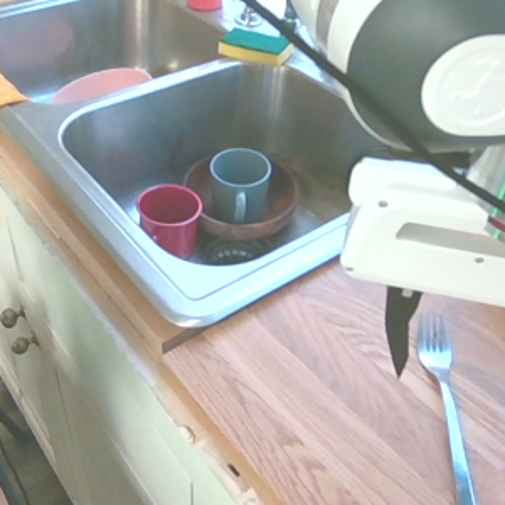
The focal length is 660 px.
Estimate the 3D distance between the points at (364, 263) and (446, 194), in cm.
6.9
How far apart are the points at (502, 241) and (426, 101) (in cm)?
15.2
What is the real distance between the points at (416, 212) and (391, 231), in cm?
2.0
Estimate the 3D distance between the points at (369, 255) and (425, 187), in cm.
5.7
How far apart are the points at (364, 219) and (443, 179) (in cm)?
4.9
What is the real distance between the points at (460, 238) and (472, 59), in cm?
15.8
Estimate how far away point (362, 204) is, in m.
0.38
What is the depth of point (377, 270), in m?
0.41
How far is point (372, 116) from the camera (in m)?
0.28
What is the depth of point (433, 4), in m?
0.24
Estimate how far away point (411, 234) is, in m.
0.39
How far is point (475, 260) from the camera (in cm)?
38.2
